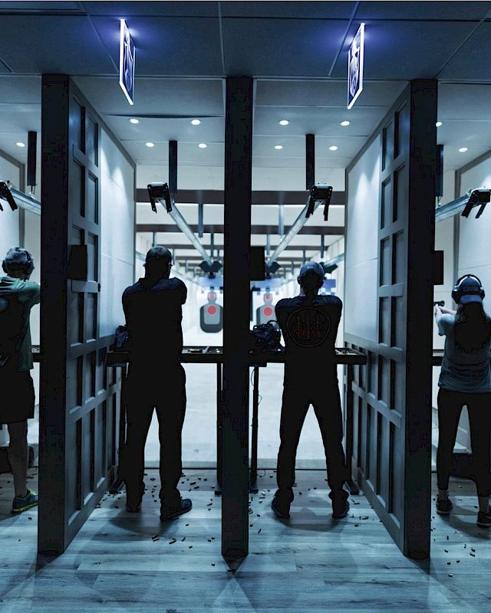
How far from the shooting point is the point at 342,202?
6137 millimetres

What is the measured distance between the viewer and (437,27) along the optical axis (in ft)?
6.70

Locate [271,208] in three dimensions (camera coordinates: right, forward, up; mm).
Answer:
(361, 6699, 1384)

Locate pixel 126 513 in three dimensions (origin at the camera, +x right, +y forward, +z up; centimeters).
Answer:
(-76, 303, -132)

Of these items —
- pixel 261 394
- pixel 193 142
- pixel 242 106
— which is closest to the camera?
pixel 242 106

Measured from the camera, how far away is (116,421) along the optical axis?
3779mm

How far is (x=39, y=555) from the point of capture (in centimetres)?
250

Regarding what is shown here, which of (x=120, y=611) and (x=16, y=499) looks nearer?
(x=120, y=611)

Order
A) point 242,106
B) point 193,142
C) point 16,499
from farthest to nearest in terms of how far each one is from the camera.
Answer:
1. point 193,142
2. point 16,499
3. point 242,106

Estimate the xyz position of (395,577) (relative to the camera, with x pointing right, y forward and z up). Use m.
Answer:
(0.73, 2.33, -1.33)

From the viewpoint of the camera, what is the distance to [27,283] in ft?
9.59

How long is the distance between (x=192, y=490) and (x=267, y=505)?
580 millimetres

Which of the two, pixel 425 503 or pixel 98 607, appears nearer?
pixel 98 607

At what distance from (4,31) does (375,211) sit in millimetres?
2379

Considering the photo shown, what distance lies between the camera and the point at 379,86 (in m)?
2.69

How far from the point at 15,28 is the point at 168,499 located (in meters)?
2.61

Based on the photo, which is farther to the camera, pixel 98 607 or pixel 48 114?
pixel 48 114

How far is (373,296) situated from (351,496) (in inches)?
55.7

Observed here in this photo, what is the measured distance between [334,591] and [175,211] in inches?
129

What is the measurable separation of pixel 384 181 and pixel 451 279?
1.89 metres

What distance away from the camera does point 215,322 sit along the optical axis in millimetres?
20547

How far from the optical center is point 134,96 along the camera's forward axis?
9.36 feet

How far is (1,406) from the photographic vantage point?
115 inches
